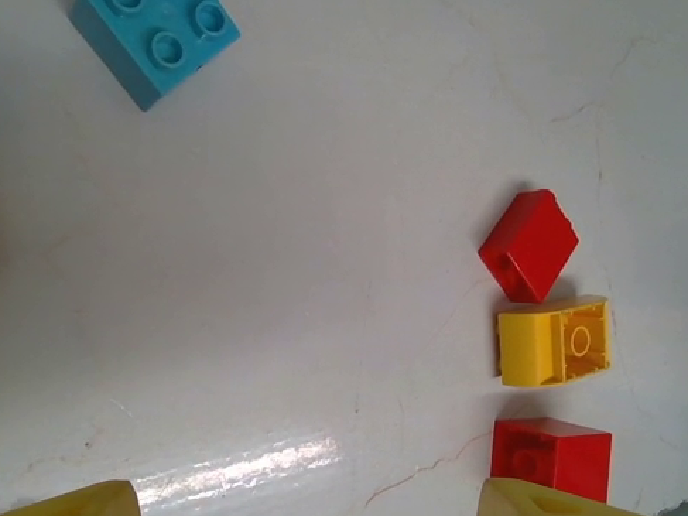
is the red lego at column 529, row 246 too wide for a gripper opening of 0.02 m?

Yes

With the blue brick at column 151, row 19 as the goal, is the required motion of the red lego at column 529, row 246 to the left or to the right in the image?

Left

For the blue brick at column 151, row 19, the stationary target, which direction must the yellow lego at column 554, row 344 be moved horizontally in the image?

Left

